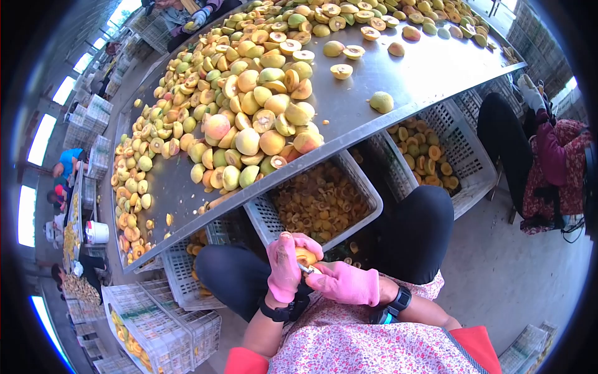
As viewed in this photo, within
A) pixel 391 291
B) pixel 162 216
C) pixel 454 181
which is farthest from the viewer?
pixel 454 181

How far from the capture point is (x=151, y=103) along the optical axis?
67.0 cm

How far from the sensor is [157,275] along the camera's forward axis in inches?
38.99

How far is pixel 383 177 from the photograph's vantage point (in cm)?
76.5

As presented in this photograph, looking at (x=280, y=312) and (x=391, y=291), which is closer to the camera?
(x=391, y=291)

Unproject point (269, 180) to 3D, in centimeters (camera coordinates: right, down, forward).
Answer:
(-7.6, -2.4, 39.9)

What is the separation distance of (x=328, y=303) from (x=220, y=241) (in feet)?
1.639

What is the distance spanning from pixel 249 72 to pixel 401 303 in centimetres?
62.6

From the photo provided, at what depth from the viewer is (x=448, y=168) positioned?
0.678 m

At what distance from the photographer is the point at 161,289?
786mm

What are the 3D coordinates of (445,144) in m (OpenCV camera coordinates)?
(0.619, -0.214, 0.666)

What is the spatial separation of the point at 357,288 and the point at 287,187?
616mm

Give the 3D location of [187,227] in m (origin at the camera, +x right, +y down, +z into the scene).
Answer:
(-0.311, 0.093, 0.430)

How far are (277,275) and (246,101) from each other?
412 millimetres

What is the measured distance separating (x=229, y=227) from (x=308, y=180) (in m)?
0.399

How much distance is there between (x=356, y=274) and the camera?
0.981ft

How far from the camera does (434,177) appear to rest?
2.178 feet

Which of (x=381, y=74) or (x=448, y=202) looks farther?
(x=381, y=74)

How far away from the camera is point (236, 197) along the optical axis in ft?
1.349

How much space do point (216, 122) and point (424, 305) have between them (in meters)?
0.609

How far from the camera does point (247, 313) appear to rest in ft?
1.282

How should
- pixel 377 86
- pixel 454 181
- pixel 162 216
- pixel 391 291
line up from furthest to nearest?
pixel 454 181 → pixel 162 216 → pixel 377 86 → pixel 391 291

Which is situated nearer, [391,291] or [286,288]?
[391,291]
